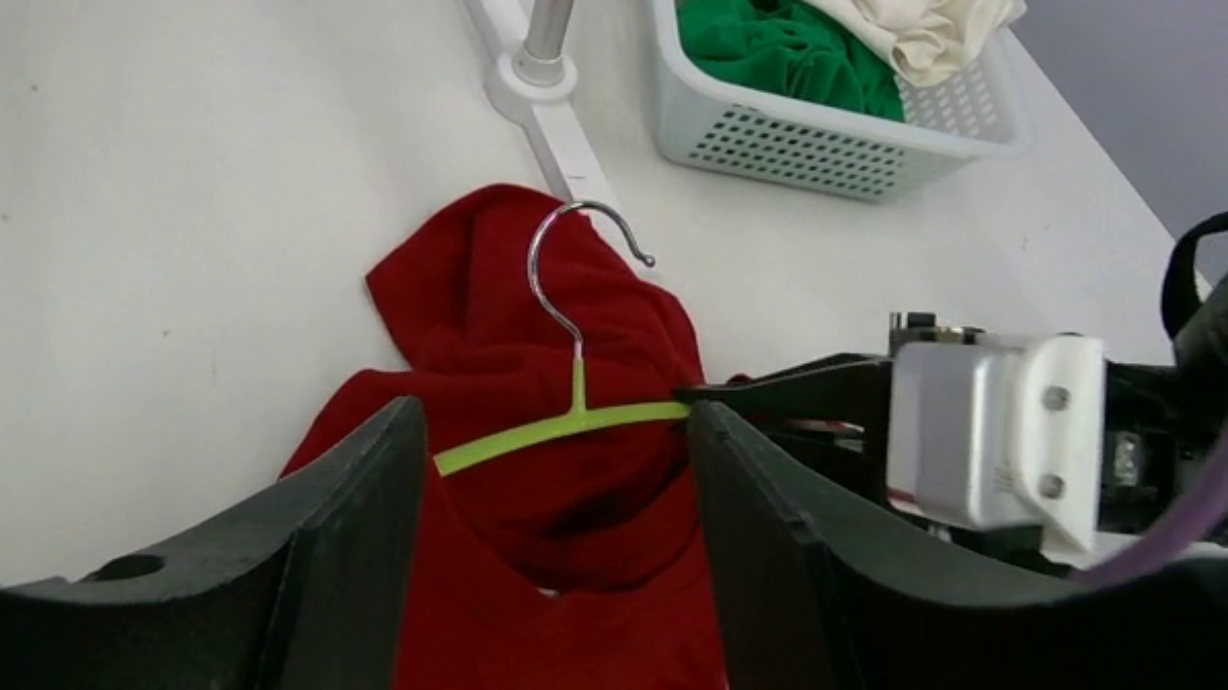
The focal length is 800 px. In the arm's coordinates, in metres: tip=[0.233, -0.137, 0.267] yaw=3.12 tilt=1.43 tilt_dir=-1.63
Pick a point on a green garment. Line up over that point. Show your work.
Green garment: pixel (750, 40)
Spot straight below the gripper: (431, 630)
Gap right in the image ≈ 0.164 m
Gap up in the image ≈ 0.365 m
Image right, in the arm's axes = (cos(yaw), sin(yaw)) = (cos(3.12), sin(3.12)) = (-1.000, 0.022)
Image up, in the arm's axes = (-sin(yaw), cos(yaw)) = (-0.022, -1.000)
Move = gap right * image right + gap up * image up = 0.164 * (-1.000, 0.022) + 0.365 * (-0.022, -1.000) = (-0.172, -0.361) m
Target = tip + move = (0.233, -0.137) + (-0.172, -0.361) = (0.061, -0.498) m
Length of the move = sqrt((-0.172)^2 + (-0.361)^2) = 0.400 m
Lined up before the move (within 0.02 m)? 0.400 >= 0.02, so no
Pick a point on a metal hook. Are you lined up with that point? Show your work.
Metal hook: pixel (573, 327)
Spot straight below the gripper: (431, 630)
Gap right in the image ≈ 0.045 m
Gap up in the image ≈ 0.123 m
Image right, in the arm's axes = (cos(yaw), sin(yaw)) = (cos(3.12), sin(3.12)) = (-1.000, 0.022)
Image up, in the arm's axes = (-sin(yaw), cos(yaw)) = (-0.022, -1.000)
Move = gap right * image right + gap up * image up = 0.045 * (-1.000, 0.022) + 0.123 * (-0.022, -1.000) = (-0.048, -0.122) m
Target = tip + move = (0.233, -0.137) + (-0.048, -0.122) = (0.185, -0.259) m
Length of the move = sqrt((-0.048)^2 + (-0.122)^2) = 0.131 m
Lined up (within 0.02 m)? 0.131 >= 0.02, so no
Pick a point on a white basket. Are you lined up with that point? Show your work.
White basket: pixel (719, 126)
Spot straight below the gripper: (431, 630)
Gap right in the image ≈ 0.149 m
Gap up in the image ≈ 0.310 m
Image right, in the arm's axes = (cos(yaw), sin(yaw)) = (cos(3.12), sin(3.12)) = (-1.000, 0.022)
Image up, in the arm's axes = (-sin(yaw), cos(yaw)) = (-0.022, -1.000)
Move = gap right * image right + gap up * image up = 0.149 * (-1.000, 0.022) + 0.310 * (-0.022, -1.000) = (-0.156, -0.307) m
Target = tip + move = (0.233, -0.137) + (-0.156, -0.307) = (0.077, -0.444) m
Length of the move = sqrt((-0.156)^2 + (-0.307)^2) = 0.344 m
Lined up (within 0.02 m)? 0.344 >= 0.02, so no
